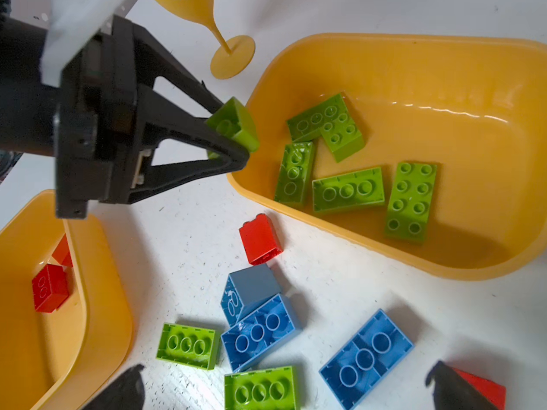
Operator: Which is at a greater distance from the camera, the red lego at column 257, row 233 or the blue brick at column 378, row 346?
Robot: I think the red lego.
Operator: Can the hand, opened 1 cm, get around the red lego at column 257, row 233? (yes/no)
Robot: No
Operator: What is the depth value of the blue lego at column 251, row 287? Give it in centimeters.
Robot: About 25.2 cm from the camera.
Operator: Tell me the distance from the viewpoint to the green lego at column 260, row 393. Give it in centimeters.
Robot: That's 24.1 cm.
